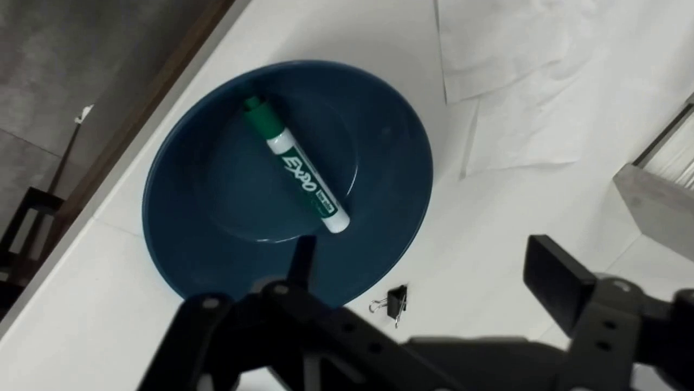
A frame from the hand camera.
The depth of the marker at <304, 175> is 0.271 m.
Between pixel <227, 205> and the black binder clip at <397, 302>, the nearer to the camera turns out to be pixel <227, 205>.
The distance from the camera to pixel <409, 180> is 0.279 m.
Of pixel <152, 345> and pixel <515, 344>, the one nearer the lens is pixel <515, 344>.
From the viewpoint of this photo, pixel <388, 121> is 0.263 m away.
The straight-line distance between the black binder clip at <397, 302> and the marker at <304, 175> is 0.192 m.
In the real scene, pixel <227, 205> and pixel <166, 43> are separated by 0.872 m, point to point.
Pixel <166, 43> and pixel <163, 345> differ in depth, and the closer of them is pixel <163, 345>.
